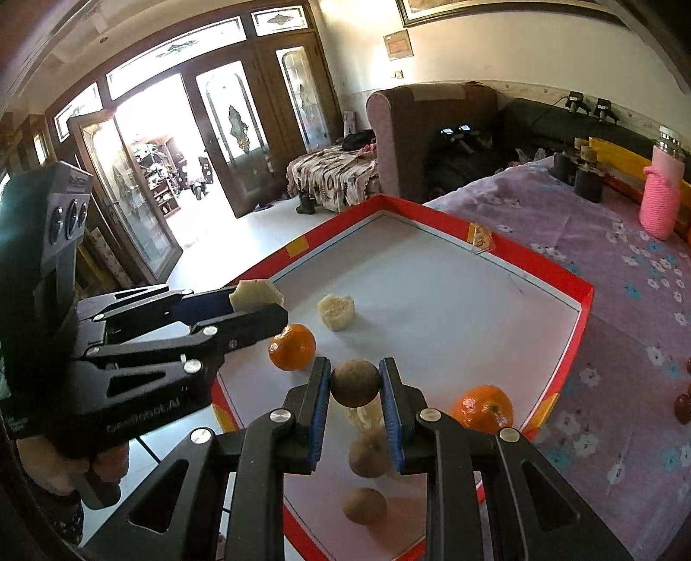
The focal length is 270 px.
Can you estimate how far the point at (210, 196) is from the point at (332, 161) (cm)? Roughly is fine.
Approximately 286 cm.
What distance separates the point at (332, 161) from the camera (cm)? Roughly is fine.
Approximately 203 cm.
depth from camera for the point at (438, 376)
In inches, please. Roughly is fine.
Approximately 6 in.
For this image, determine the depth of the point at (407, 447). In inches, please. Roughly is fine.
Approximately 3 in.
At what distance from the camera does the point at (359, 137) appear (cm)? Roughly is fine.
Approximately 227 cm.
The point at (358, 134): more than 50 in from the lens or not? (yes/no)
Yes.
